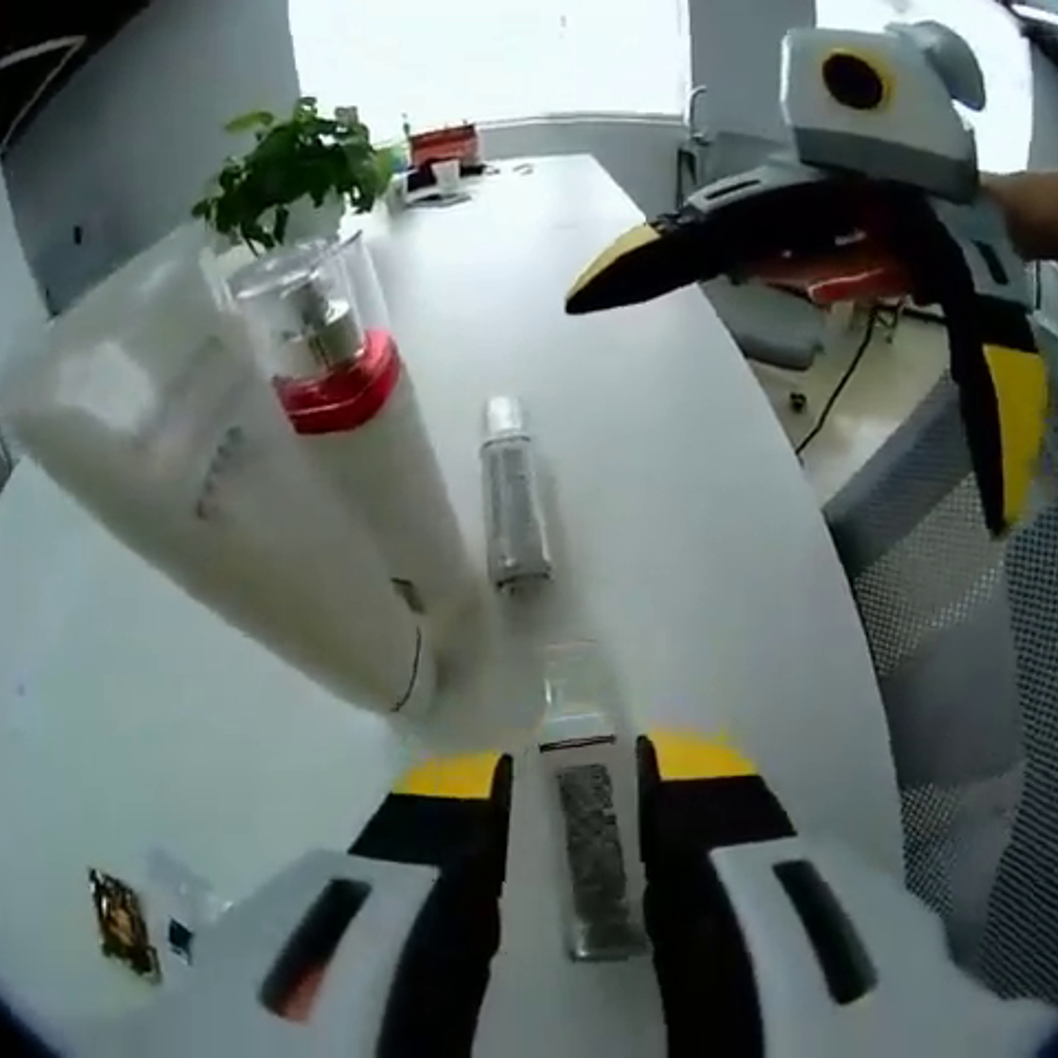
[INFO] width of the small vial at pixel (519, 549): 2.6 centimetres
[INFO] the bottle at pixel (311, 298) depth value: 9.7 centimetres
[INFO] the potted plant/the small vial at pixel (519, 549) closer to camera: the small vial
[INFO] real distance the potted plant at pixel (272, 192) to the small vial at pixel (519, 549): 79.2 centimetres
